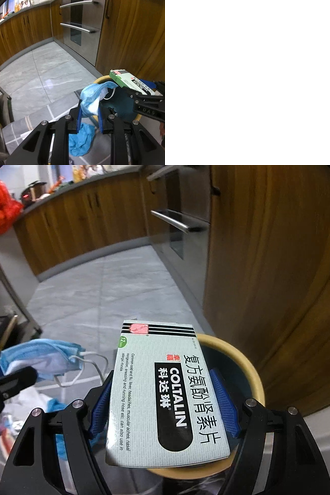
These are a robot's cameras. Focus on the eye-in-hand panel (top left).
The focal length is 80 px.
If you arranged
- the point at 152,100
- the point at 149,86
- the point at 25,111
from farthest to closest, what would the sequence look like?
1. the point at 25,111
2. the point at 149,86
3. the point at 152,100

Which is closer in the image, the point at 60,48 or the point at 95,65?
the point at 95,65

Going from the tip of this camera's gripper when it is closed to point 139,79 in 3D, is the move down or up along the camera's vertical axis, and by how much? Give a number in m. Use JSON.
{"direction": "up", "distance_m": 0.045}

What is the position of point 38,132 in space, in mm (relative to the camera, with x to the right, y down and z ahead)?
(-42, 46, 53)

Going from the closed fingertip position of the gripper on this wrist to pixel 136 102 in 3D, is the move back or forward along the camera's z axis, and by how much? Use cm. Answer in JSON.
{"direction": "back", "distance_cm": 3.6}

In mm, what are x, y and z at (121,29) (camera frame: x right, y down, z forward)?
(182, -262, 282)

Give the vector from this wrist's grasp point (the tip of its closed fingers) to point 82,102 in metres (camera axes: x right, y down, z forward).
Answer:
(-0.010, -0.009, -0.027)

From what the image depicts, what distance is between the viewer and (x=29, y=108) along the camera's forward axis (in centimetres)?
50.7

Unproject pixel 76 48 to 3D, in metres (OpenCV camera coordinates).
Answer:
(-0.070, -0.341, 0.733)

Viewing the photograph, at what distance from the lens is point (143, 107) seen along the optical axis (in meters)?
0.082

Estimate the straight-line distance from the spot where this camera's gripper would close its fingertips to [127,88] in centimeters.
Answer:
9.0

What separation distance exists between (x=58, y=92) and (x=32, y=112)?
11.16 inches

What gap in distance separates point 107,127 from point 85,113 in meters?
0.045

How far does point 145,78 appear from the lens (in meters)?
0.297

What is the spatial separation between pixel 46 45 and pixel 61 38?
45.1 cm

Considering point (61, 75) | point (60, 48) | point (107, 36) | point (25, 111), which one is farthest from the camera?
point (60, 48)

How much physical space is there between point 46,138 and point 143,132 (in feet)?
0.284

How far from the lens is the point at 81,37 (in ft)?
1.888

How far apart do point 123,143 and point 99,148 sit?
0.249 m

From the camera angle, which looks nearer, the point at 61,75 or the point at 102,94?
the point at 102,94

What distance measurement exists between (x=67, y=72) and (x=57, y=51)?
467 mm

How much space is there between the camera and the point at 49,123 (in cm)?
6.9

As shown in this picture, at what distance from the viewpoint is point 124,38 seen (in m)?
0.299

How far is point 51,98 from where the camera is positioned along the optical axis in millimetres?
576

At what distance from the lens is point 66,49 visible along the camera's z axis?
94.5 cm

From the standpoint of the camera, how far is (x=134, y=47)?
0.904 feet

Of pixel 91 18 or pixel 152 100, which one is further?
pixel 91 18
